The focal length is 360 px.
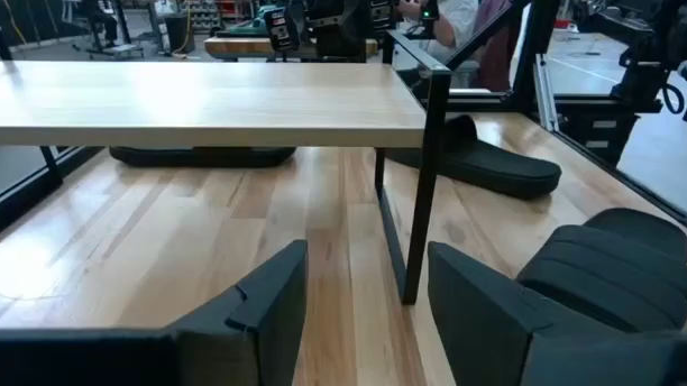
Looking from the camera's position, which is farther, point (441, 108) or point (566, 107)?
point (566, 107)

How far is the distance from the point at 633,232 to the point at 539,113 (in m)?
0.42

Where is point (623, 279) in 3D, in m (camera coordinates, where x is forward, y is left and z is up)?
(0.254, -0.197, -0.061)

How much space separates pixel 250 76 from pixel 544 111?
1.838 ft

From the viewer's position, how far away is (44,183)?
1.399ft

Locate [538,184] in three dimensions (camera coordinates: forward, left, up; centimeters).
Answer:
(43.3, -23.2, 1.0)

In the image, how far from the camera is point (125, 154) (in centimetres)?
49.3

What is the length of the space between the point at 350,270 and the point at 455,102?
0.53 meters

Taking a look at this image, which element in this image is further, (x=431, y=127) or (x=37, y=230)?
(x=37, y=230)

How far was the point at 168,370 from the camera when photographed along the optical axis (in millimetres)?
35

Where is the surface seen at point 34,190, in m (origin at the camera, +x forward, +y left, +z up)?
(0.412, 0.358, 0.003)

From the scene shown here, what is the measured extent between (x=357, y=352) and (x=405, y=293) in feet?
0.21

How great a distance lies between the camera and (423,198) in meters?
0.24

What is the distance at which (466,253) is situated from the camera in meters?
0.35

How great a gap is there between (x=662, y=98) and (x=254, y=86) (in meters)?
0.90

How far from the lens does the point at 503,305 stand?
6.7 cm

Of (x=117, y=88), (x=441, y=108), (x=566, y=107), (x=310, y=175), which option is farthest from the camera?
(x=566, y=107)

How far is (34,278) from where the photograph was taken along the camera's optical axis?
30.5 centimetres

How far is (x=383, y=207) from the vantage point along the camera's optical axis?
414 millimetres

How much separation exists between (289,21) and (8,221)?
442 mm

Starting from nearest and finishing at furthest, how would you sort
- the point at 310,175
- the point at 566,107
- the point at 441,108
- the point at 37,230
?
the point at 441,108 → the point at 37,230 → the point at 310,175 → the point at 566,107

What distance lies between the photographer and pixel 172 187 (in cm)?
44.8

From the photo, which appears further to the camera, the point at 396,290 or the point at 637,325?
the point at 396,290
